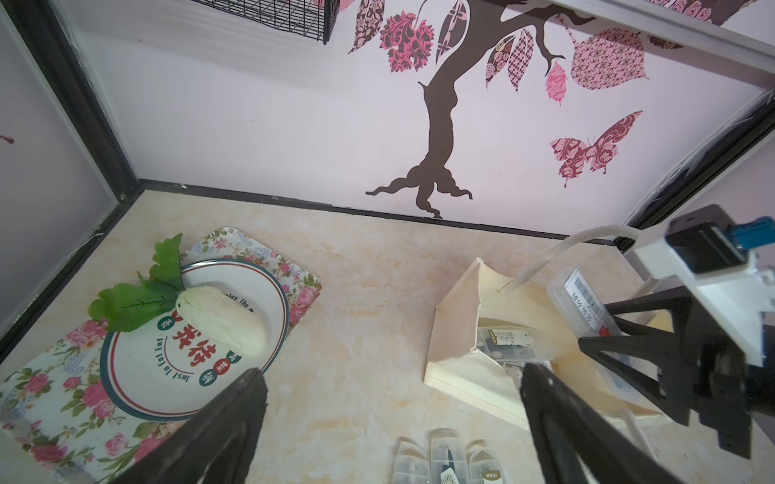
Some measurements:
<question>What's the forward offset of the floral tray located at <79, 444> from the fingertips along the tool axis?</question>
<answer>~90 millimetres.</answer>
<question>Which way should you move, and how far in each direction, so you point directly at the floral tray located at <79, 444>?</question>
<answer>Left 311 millimetres / down 212 millimetres.</answer>
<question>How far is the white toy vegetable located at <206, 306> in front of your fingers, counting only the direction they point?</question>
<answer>~196 millimetres.</answer>
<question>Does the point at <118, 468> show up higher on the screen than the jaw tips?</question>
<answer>No.</answer>
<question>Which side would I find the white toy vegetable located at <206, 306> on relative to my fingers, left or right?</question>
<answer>Left.</answer>
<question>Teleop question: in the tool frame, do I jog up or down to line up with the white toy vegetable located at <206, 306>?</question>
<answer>Down.</answer>
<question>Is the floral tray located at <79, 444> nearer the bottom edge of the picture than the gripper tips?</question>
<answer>Yes.</answer>
